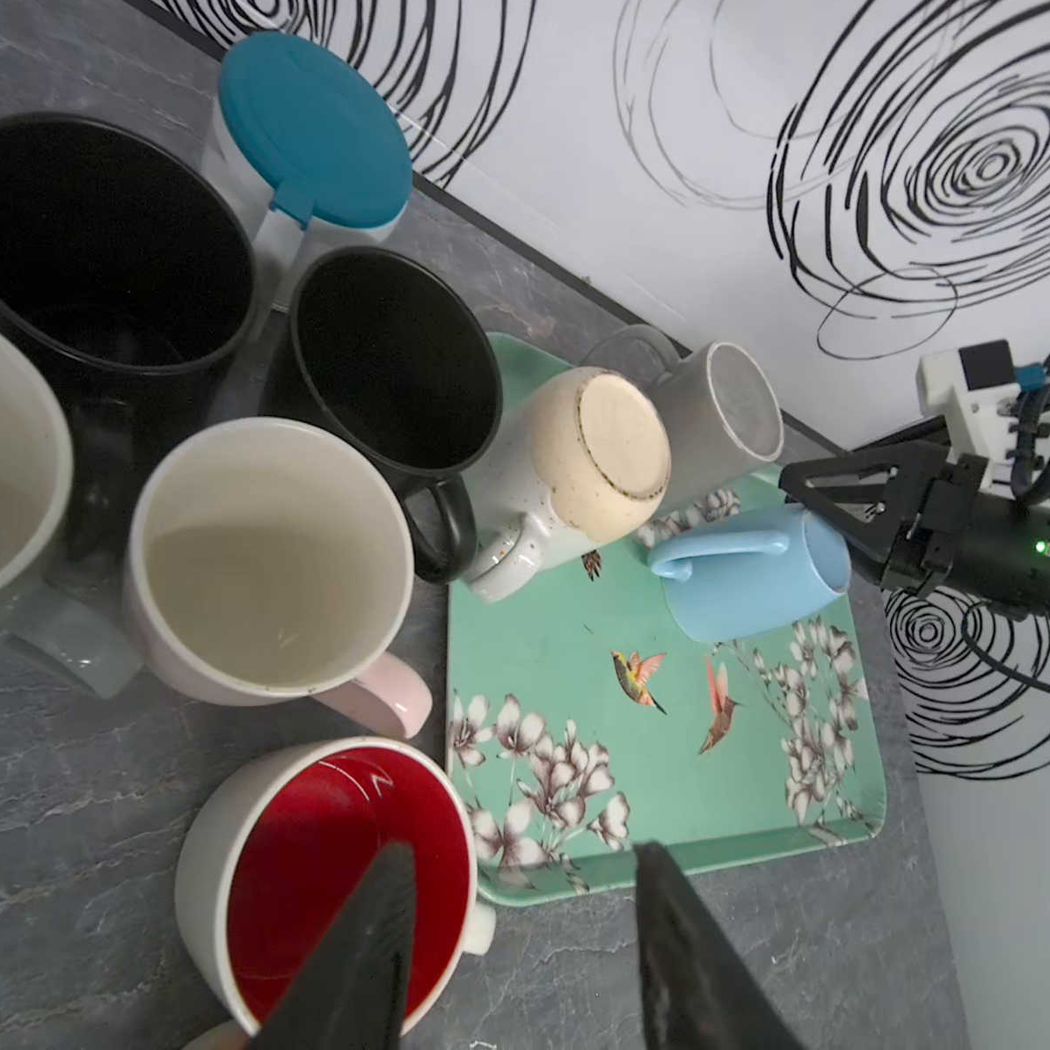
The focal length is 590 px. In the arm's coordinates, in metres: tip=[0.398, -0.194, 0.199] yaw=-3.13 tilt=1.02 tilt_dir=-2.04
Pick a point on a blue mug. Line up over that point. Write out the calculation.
Blue mug: at (747, 588)
Spot straight below the gripper: (230, 825)
Error right in the picture ≈ 0.281 m
Error up in the picture ≈ 0.126 m
Picture right, in the arm's axes = (cos(yaw), sin(yaw)) = (cos(-3.13), sin(-3.13)) = (-1.000, -0.012)
Picture up, in the arm's axes = (-sin(yaw), cos(yaw)) = (0.012, -1.000)
Move = error right * picture right + error up * picture up = 0.281 * (-1.000, -0.012) + 0.126 * (0.012, -1.000) = (-0.279, -0.129) m
Target = tip + move = (0.398, -0.194) + (-0.279, -0.129) = (0.119, -0.323) m
Distance to move = sqrt((-0.279)^2 + (-0.129)^2) = 0.307 m
Lined up before moving (within 0.02 m)? 0.307 >= 0.02, so no
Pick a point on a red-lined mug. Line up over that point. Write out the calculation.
Red-lined mug: at (325, 871)
Spot straight below the gripper: (230, 825)
Error right in the picture ≈ 0.038 m
Error up in the picture ≈ -0.016 m
Picture right, in the arm's axes = (cos(yaw), sin(yaw)) = (cos(-3.13), sin(-3.13)) = (-1.000, -0.012)
Picture up, in the arm's axes = (-sin(yaw), cos(yaw)) = (0.012, -1.000)
Move = error right * picture right + error up * picture up = 0.038 * (-1.000, -0.012) + (-0.016) * (0.012, -1.000) = (-0.038, 0.016) m
Target = tip + move = (0.398, -0.194) + (-0.038, 0.016) = (0.360, -0.178) m
Distance to move = sqrt((-0.038)^2 + 0.016^2) = 0.041 m
Lined up before moving (within 0.02 m)? 0.041 >= 0.02, so no
